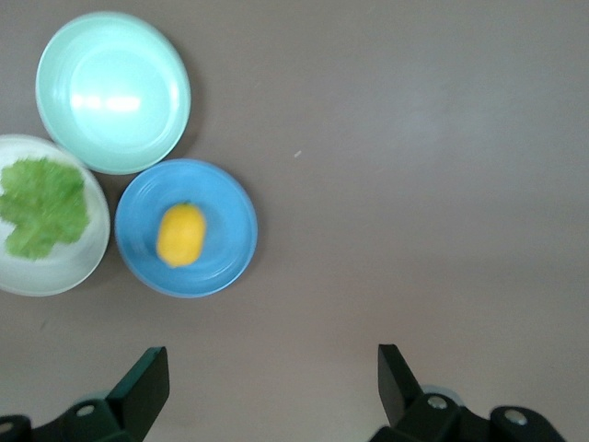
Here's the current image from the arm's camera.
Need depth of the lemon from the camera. 459 mm
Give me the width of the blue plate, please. 199 mm
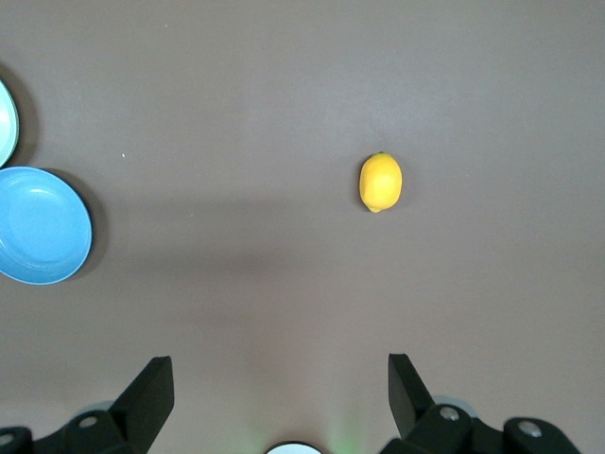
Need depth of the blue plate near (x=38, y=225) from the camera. 605 mm
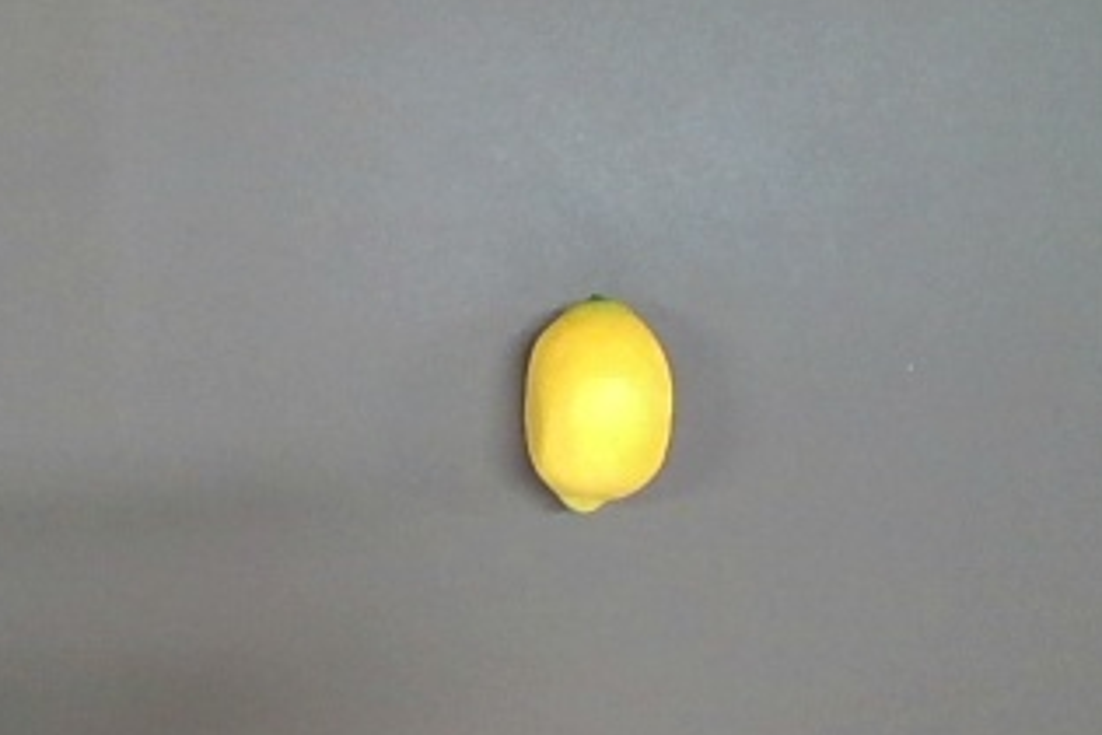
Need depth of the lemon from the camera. 547 mm
